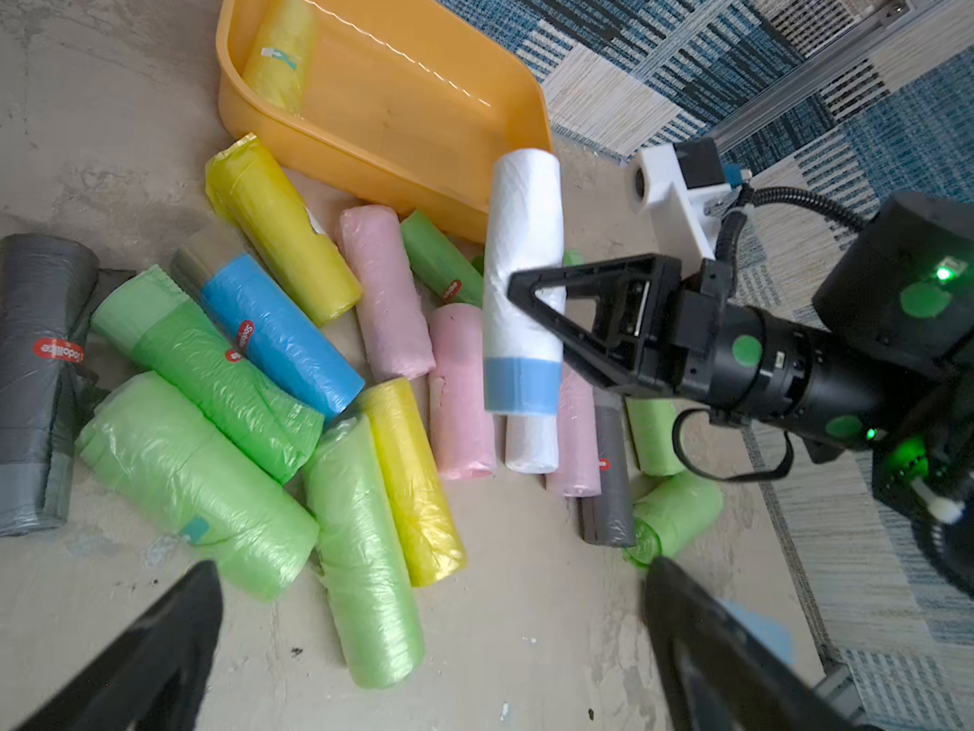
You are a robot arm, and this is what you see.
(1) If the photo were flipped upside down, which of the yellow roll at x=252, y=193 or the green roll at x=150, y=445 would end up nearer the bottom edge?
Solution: the yellow roll
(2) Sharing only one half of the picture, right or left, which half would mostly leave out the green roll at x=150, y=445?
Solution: right
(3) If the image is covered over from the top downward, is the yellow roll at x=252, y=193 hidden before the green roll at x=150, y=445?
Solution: yes
